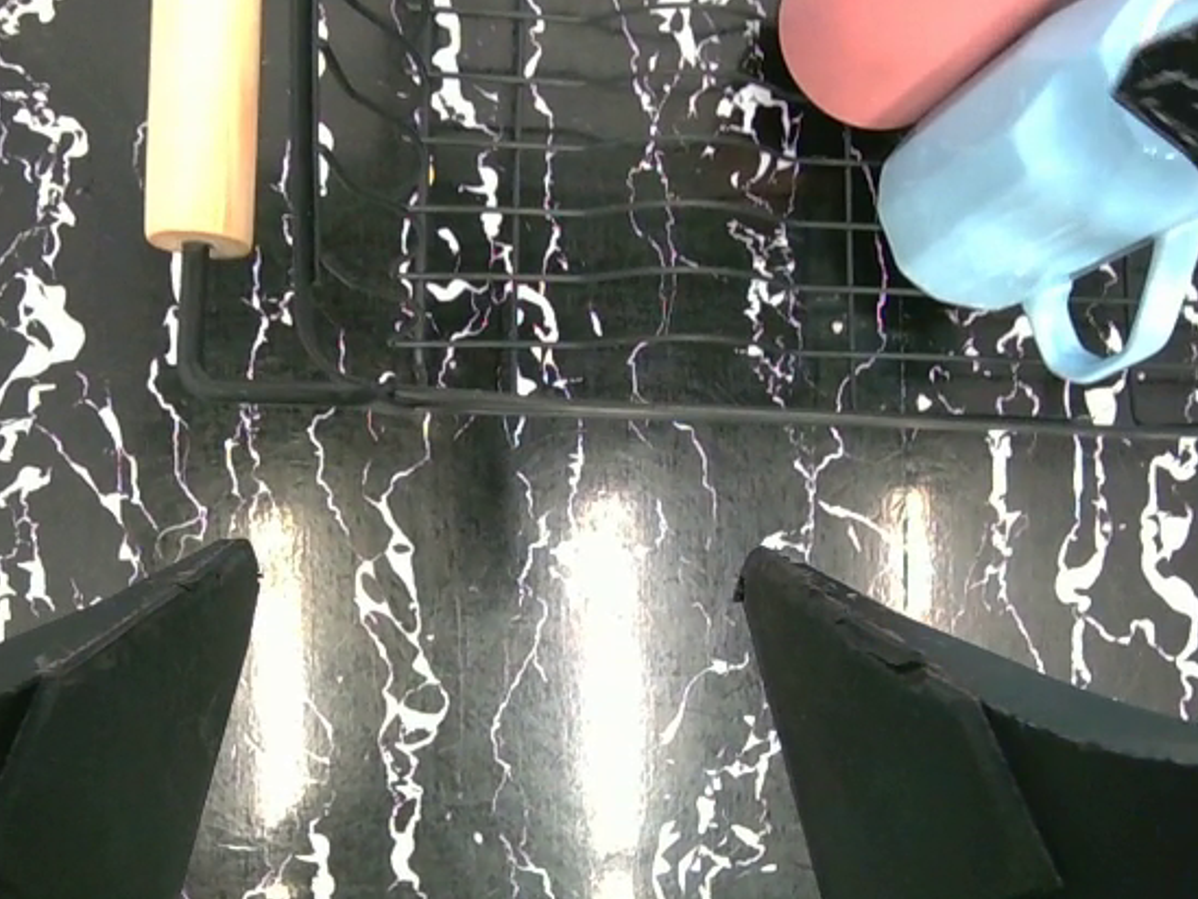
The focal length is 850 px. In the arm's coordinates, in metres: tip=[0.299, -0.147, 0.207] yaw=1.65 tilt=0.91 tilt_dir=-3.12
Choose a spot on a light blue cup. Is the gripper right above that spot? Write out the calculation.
Light blue cup: at (1026, 180)
Going straight down, the gripper lands at: (475, 516)
Gap right in the image ≈ 0.165 m
Gap up in the image ≈ 0.107 m
Image right, in the arm's axes = (cos(yaw), sin(yaw)) = (cos(1.65), sin(1.65)) = (-0.079, 0.997)
Image up, in the arm's axes = (-sin(yaw), cos(yaw)) = (-0.997, -0.079)
Move = gap right × image right + gap up × image up = 0.165 × (-0.079, 0.997) + 0.107 × (-0.997, -0.079) = (-0.120, 0.156) m
Goal = tip + move = (0.299, -0.147) + (-0.120, 0.156) = (0.179, 0.009) m
Distance to move = √((-0.120)² + 0.156²) = 0.197 m
Lined up (within 0.02 m)? 0.197 ≥ 0.02, so no
